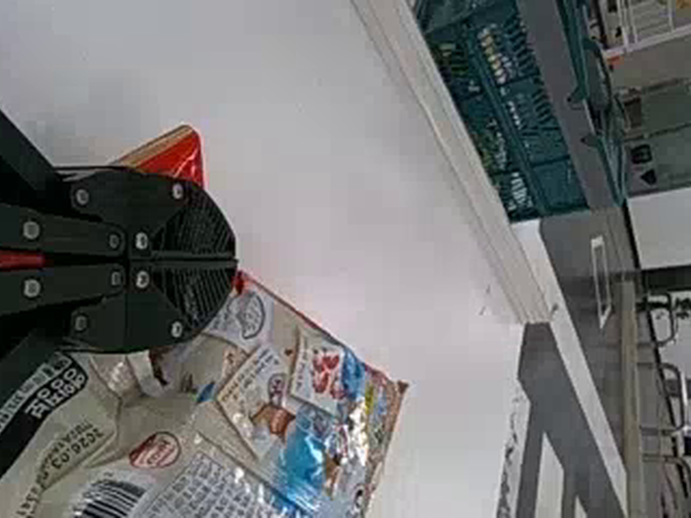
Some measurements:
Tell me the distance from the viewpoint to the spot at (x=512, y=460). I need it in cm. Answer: Seen from the camera, the spot at (x=512, y=460) lies at a depth of 258.0 centimetres.
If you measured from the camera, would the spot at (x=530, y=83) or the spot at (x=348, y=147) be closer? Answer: From the camera's viewpoint, the closer of the spot at (x=530, y=83) and the spot at (x=348, y=147) is the spot at (x=348, y=147).
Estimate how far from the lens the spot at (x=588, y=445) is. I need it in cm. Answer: The range from the camera to the spot at (x=588, y=445) is 410.3 centimetres.
